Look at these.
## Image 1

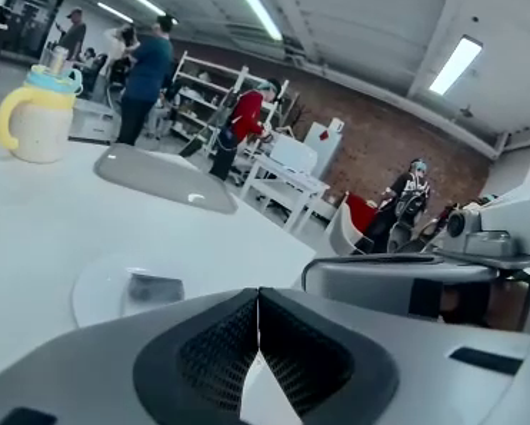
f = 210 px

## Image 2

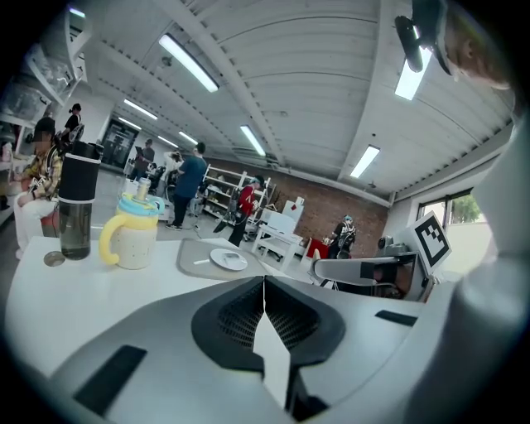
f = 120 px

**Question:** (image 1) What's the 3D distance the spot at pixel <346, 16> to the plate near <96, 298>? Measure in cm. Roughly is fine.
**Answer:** 341

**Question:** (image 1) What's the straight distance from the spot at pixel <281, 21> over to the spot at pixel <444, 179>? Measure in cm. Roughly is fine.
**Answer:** 384

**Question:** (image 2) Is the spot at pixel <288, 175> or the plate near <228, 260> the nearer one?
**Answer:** plate near <228, 260>

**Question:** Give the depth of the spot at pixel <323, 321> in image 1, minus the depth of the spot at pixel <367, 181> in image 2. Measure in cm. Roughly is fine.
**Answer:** -280

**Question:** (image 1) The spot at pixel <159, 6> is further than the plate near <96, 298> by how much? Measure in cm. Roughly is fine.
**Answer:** 288

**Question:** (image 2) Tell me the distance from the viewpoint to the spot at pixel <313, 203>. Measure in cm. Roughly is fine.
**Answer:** 381

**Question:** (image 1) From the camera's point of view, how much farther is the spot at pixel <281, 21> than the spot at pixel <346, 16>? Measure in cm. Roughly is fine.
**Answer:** 68

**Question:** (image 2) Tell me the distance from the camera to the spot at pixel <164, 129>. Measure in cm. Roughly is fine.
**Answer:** 408

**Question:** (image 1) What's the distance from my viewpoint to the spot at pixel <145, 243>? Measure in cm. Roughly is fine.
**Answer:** 30

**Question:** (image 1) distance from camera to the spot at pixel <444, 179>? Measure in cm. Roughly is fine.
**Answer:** 308

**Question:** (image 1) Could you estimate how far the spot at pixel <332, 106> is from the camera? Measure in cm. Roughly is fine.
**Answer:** 361

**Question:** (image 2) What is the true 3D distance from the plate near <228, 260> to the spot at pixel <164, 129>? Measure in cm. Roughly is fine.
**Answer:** 676

